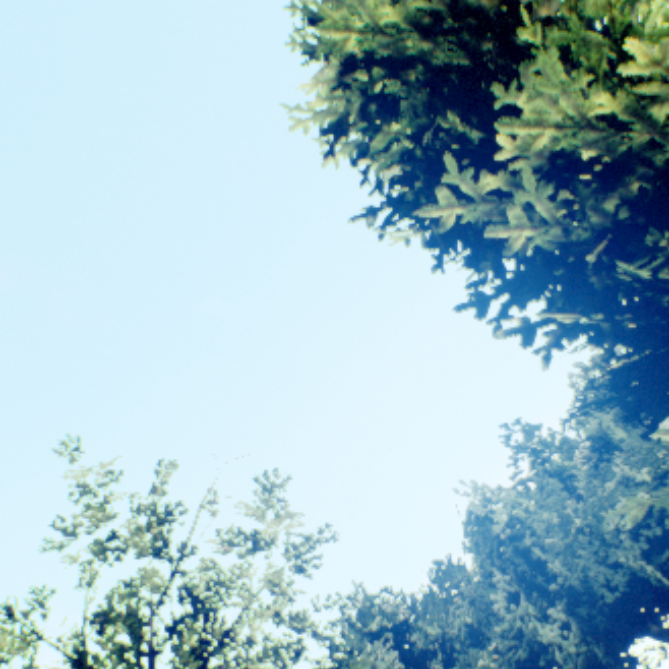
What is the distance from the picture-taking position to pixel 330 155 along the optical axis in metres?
15.3

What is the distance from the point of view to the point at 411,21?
1168 cm

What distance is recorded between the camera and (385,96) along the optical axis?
14691 mm

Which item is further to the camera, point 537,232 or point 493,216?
point 493,216

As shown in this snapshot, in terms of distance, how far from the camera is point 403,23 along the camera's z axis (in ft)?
38.5

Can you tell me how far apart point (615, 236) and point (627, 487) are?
77.5ft

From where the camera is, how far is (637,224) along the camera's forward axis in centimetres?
916

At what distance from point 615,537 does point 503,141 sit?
934 inches

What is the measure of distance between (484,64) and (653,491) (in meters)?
8.17

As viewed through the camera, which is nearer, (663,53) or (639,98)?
(663,53)

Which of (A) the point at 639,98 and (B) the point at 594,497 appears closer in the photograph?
(A) the point at 639,98

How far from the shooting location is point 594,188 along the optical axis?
7.93 m

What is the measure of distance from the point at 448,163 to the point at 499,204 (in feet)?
3.59

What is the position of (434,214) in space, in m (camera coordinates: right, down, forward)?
(1.65, -1.86, 10.64)

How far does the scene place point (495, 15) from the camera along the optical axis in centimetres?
1174

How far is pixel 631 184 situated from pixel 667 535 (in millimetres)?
25656

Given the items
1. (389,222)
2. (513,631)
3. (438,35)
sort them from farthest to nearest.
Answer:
(513,631), (389,222), (438,35)

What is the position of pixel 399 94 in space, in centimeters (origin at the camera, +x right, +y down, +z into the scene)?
(134, -443, 1301)

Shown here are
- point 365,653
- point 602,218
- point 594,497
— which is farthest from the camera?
point 365,653

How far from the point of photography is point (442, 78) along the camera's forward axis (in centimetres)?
1167

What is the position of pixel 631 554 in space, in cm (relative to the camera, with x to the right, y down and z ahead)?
(1291, 948, 2569)

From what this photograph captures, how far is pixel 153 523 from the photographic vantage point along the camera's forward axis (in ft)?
69.2

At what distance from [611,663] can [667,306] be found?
1142 inches
